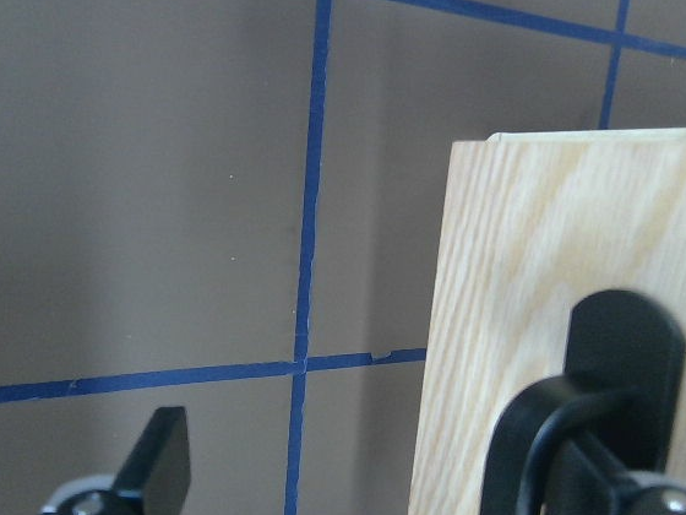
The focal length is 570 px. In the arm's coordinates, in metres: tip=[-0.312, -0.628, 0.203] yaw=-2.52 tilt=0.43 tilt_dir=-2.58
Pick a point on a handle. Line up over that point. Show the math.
Handle: at (533, 469)
Where the gripper would land: (203, 277)
Gap right in the picture ≈ 0.026 m
Gap up in the picture ≈ 0.000 m
Picture right, in the arm's axes = (cos(yaw), sin(yaw)) = (cos(-2.52), sin(-2.52)) = (-0.813, -0.582)
Picture up, in the arm's axes = (-sin(yaw), cos(yaw)) = (0.582, -0.813)
Move = gap right × picture right + gap up × picture up = 0.026 × (-0.813, -0.582) + 0.000 × (0.582, -0.813) = (-0.021, -0.015) m
Target = tip + move = (-0.312, -0.628) + (-0.021, -0.015) = (-0.333, -0.643) m
Distance to move = √((-0.021)² + (-0.015)²) = 0.026 m
Already lined up (within 0.02 m)? 0.026 ≥ 0.02, so no
